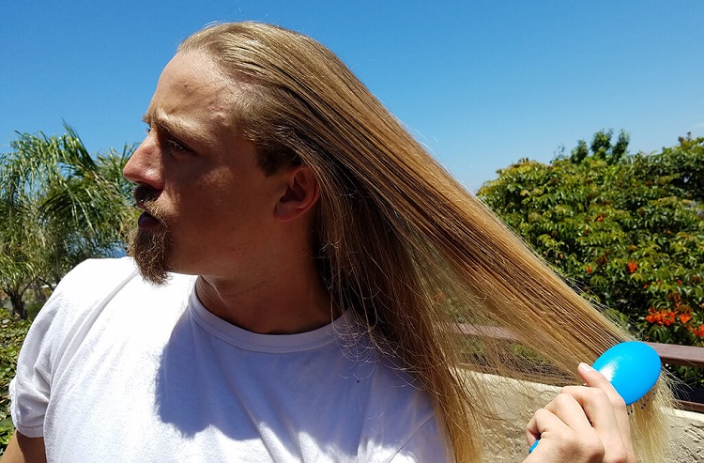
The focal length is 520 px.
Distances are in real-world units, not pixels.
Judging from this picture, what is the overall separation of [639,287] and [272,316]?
13.5ft

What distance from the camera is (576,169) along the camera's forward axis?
22.3ft

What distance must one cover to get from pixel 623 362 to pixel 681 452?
5.69ft

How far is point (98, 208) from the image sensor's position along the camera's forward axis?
6.54 meters

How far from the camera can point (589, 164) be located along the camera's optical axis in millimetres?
7336

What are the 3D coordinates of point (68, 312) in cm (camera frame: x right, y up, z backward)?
(-73, -21, -134)

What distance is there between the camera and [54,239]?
664 centimetres

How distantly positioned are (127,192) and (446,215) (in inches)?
255

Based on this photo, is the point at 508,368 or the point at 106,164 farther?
the point at 106,164

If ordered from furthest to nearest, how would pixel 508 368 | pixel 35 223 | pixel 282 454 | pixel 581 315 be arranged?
pixel 35 223
pixel 508 368
pixel 581 315
pixel 282 454

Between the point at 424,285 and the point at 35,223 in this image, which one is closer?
the point at 424,285

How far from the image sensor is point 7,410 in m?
2.43

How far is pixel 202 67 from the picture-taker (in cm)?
123

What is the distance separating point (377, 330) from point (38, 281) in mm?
8091

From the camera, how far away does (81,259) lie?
6.90 m

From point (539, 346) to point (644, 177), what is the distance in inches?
296

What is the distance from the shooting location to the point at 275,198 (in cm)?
127

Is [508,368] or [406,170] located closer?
[406,170]

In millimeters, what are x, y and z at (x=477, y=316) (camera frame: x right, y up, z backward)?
(350, -236, -1452)

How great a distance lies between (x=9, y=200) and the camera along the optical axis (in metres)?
6.60

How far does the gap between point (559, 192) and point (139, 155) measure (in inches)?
201

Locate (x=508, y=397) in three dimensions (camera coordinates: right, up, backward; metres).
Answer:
(0.49, -0.52, -1.64)

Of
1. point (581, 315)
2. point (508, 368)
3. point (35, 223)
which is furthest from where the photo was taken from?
point (35, 223)
